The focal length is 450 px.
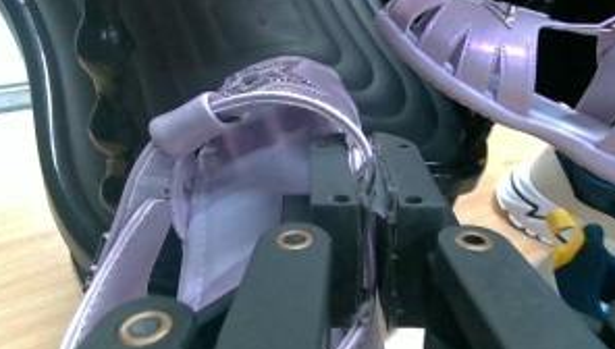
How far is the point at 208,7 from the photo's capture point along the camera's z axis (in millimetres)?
282

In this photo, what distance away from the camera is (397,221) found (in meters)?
0.083

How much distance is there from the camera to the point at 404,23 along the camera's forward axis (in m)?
0.213

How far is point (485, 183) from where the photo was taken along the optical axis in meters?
0.464

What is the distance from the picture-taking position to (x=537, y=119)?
20.4cm

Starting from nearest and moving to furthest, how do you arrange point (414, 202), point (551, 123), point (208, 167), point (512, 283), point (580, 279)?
1. point (512, 283)
2. point (414, 202)
3. point (208, 167)
4. point (551, 123)
5. point (580, 279)

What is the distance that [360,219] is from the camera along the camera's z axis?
0.090 metres

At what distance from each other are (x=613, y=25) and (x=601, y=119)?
0.059 meters

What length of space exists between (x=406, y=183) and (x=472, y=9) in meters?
0.147

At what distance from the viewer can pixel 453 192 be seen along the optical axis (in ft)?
0.943

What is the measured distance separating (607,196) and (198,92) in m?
0.335

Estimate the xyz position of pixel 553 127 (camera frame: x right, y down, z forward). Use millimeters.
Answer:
(115, -22, 204)

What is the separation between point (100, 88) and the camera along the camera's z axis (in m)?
0.138

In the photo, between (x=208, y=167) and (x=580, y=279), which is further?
(x=580, y=279)

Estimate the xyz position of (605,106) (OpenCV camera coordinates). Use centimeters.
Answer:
(15.5, -3.5, 22.6)

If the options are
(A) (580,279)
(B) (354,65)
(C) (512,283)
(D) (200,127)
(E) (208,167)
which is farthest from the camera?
(B) (354,65)

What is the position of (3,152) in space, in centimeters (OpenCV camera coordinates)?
(-25.0, -1.8, 38.1)

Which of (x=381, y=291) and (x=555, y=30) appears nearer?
(x=381, y=291)

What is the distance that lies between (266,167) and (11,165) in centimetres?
32.3

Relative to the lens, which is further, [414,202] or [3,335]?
[3,335]

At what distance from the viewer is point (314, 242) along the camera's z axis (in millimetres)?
77

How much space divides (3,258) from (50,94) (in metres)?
0.154

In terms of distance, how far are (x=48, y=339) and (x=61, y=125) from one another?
0.138 m
